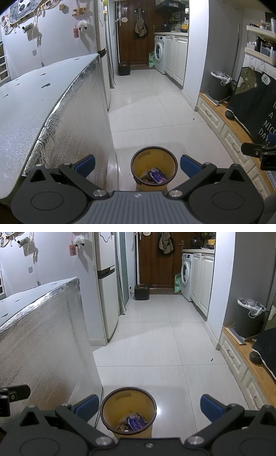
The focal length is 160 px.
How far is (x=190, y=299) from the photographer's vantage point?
2.42m

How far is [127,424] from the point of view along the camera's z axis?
704 millimetres

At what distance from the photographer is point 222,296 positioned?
1179 millimetres

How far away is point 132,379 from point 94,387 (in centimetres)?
34.5

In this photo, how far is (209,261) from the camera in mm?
1438

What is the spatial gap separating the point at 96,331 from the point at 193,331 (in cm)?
101.4

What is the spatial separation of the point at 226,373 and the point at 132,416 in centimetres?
83.1

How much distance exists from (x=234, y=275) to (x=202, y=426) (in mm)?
1097

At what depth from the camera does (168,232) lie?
2.48 meters

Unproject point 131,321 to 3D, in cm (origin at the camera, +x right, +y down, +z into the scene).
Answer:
(-8.5, -27.4, 192.5)

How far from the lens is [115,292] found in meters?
1.76

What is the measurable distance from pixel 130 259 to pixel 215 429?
3.04 meters

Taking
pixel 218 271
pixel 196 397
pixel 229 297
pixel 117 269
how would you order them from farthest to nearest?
pixel 117 269 → pixel 218 271 → pixel 229 297 → pixel 196 397

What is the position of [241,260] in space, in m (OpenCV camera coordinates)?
(0.755, -0.659, 0.864)

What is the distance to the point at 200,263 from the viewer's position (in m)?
1.71

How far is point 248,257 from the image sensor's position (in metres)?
0.83

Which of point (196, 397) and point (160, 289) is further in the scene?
point (160, 289)

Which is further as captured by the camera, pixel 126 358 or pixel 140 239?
pixel 140 239

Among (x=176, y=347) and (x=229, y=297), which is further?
(x=176, y=347)

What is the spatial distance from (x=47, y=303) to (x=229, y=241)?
1.30 m

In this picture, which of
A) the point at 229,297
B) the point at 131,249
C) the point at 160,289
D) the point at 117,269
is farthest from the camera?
the point at 160,289

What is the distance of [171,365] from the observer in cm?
121.4

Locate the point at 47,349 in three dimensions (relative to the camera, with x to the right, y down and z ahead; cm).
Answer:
(-28.7, 1.2, 43.9)
